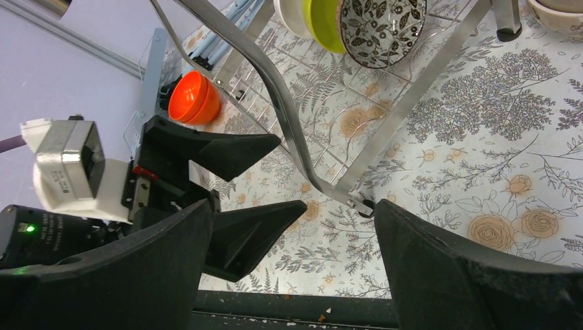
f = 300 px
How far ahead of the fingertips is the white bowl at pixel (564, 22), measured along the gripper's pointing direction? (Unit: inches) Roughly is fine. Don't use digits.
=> seven inches
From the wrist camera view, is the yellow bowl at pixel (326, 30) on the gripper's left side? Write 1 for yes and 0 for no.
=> 0
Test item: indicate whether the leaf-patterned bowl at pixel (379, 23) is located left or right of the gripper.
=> right
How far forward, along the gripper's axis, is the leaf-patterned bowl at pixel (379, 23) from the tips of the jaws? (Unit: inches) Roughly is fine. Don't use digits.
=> twelve inches
